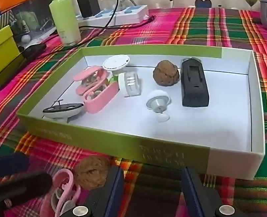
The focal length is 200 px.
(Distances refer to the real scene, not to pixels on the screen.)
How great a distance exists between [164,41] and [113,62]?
0.127 m

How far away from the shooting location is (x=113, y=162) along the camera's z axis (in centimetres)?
17.1

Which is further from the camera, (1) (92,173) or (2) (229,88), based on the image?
(2) (229,88)

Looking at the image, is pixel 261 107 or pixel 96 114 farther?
pixel 96 114

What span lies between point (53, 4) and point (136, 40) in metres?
0.199

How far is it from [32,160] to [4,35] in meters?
0.427

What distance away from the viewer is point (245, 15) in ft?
1.279

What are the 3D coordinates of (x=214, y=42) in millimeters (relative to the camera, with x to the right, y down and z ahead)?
(128, -108, 298)

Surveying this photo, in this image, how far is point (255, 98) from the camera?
0.165 meters

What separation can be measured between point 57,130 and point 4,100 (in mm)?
214

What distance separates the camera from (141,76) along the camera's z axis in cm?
26.0

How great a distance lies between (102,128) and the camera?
20.7cm

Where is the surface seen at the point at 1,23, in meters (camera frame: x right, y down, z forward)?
(-0.376, -0.243, 0.454)

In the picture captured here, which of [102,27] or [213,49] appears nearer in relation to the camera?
[213,49]

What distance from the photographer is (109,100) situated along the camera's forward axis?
0.778 ft

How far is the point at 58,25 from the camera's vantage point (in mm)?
394

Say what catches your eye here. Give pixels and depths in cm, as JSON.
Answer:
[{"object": "clip", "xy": [63, 192], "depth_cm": 14.1}, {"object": "box", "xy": [119, 143], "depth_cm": 15.5}]

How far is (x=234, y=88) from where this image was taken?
0.675ft
